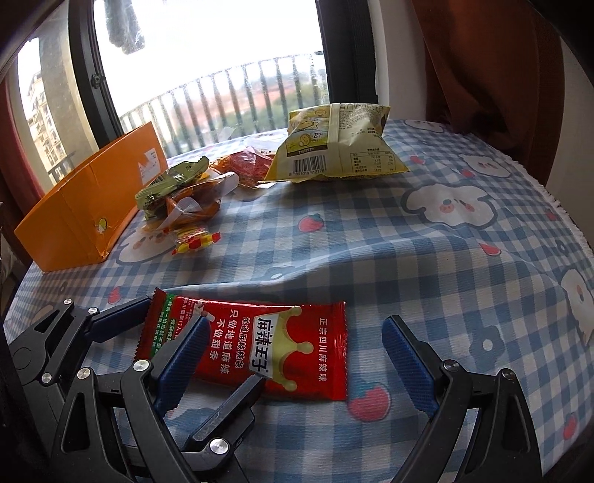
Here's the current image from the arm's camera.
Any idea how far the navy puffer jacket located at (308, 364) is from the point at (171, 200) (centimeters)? Not visible.
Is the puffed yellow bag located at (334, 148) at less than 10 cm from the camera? Nope.
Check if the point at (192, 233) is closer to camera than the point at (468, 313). Nope.
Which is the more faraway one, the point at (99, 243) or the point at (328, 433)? point at (99, 243)
